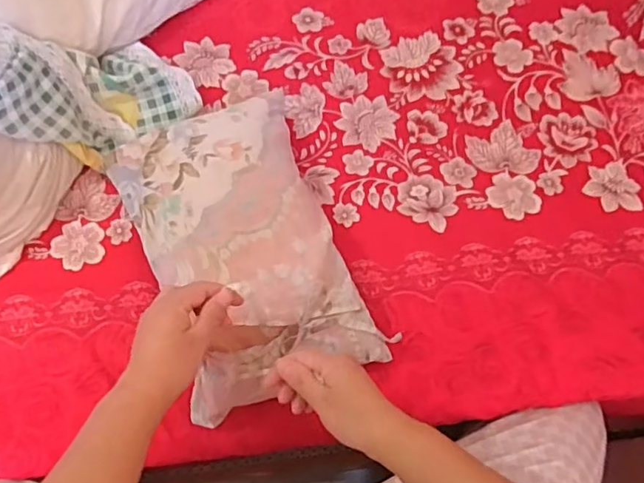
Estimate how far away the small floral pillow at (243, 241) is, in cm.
66.4
